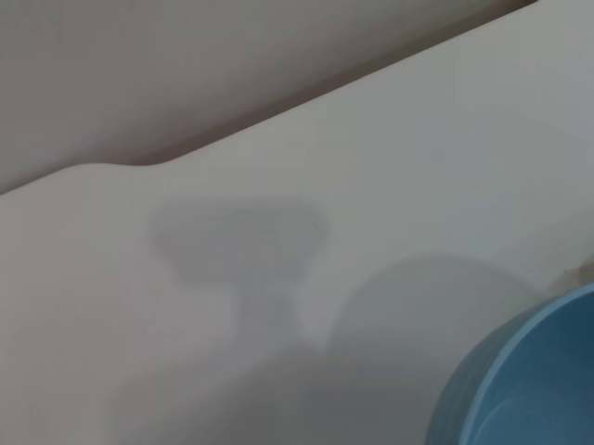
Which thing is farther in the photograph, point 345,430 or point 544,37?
point 544,37

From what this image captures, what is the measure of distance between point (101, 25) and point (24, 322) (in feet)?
0.549

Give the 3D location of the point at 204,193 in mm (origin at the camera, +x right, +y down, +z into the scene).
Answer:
(-54, -20, 354)

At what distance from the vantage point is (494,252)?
342 millimetres

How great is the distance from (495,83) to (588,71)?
69 millimetres

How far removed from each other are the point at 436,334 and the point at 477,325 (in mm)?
24

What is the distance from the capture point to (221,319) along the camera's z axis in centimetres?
32.1

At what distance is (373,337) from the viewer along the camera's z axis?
1.047 feet

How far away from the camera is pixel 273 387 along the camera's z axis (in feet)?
1.006

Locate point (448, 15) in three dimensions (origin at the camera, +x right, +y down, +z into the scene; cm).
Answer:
(12.1, -16.2, 43.9)

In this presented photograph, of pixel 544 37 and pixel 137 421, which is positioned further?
pixel 544 37

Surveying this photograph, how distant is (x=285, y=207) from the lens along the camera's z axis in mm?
351

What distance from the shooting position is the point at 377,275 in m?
0.334

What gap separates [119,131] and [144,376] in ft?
0.514

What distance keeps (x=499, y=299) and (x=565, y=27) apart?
221 mm

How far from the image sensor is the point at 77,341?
315 millimetres

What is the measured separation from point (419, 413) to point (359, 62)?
25.9 cm

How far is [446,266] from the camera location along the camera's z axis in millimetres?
338

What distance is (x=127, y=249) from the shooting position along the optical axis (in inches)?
13.29

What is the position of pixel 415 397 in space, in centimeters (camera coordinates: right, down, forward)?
(6.7, 9.3, 30.6)
